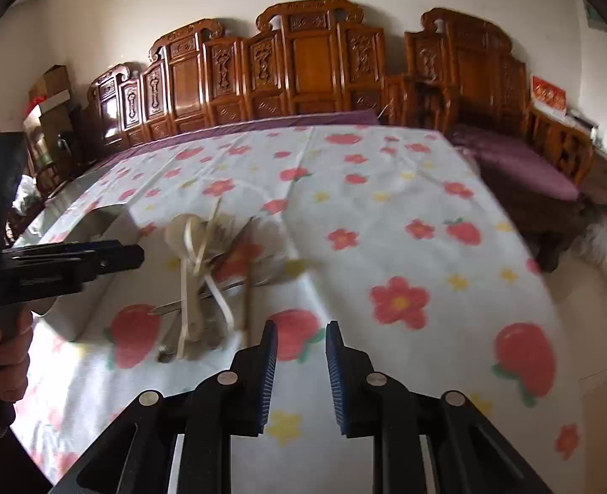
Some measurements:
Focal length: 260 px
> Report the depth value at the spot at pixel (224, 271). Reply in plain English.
I'd estimate 10.4 in.
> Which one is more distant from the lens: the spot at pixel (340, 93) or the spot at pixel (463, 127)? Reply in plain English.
The spot at pixel (340, 93) is more distant.
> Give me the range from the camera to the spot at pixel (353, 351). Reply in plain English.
The spot at pixel (353, 351) sits about 3.8 in away.
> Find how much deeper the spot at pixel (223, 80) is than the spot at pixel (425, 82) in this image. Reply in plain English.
Depth difference is 19.1 in.
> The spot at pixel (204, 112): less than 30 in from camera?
no
